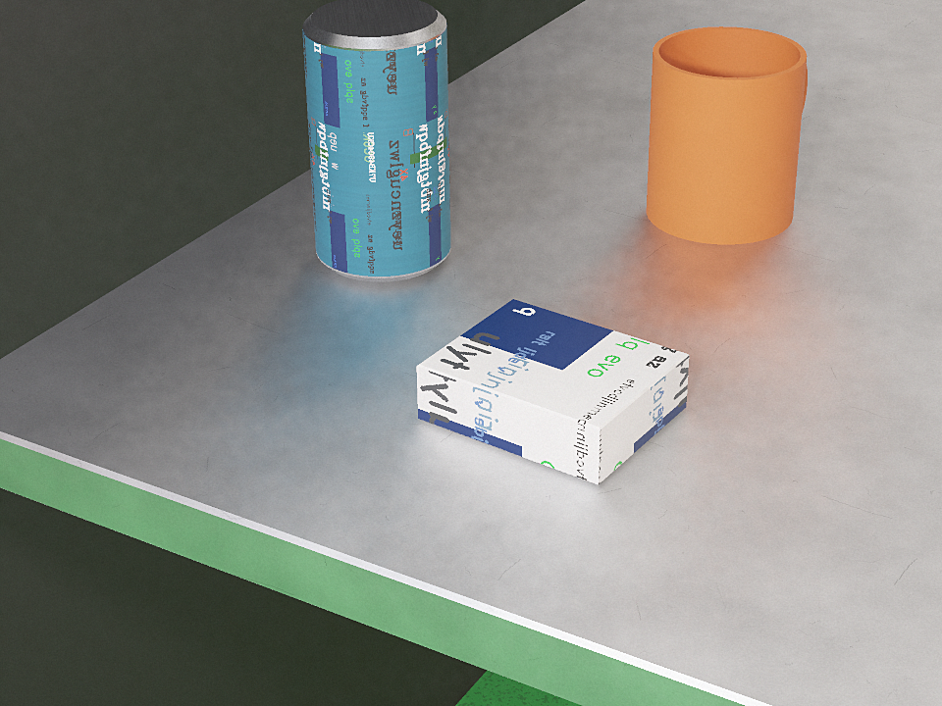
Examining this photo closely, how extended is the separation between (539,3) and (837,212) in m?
0.594

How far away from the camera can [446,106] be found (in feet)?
2.724

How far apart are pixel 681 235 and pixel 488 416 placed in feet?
0.700

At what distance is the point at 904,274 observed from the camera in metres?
0.852

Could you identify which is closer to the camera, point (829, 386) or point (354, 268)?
point (829, 386)

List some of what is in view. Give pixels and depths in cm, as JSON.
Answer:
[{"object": "box", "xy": [553, 389], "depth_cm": 71.0}, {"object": "mug", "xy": [724, 133], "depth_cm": 85.2}]

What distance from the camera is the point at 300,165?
120.9 centimetres

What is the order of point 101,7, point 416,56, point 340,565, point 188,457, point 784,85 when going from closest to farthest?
point 340,565 < point 188,457 < point 416,56 < point 784,85 < point 101,7

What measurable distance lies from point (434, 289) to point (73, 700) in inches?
17.76

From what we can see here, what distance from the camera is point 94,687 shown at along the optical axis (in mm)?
1151

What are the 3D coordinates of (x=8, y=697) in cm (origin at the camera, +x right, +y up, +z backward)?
(-27.9, -20.8, -107.7)

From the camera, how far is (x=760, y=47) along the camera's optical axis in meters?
0.899

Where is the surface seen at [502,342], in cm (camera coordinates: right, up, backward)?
(1.3, 0.4, -74.3)

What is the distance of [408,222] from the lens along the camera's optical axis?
32.82 inches

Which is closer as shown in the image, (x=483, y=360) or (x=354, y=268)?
(x=483, y=360)

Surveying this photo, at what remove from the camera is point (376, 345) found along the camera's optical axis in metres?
0.797

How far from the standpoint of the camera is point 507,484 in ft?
2.294

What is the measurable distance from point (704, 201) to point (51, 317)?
39.0 cm
